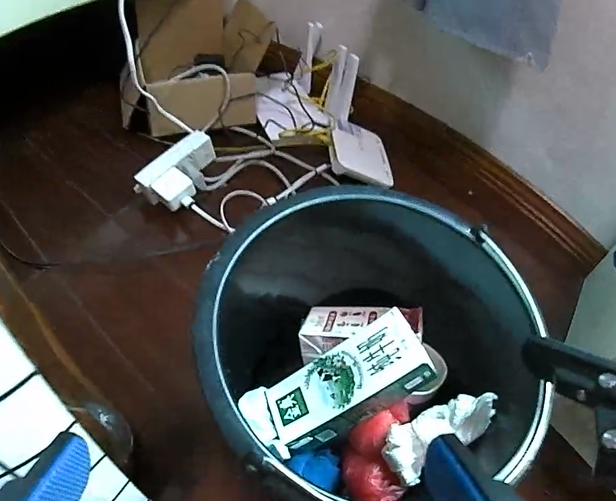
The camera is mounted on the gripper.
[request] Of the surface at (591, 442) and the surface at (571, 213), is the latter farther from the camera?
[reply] Yes.
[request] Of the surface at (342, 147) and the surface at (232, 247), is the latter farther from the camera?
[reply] No.
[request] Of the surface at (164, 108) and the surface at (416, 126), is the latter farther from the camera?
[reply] Yes.
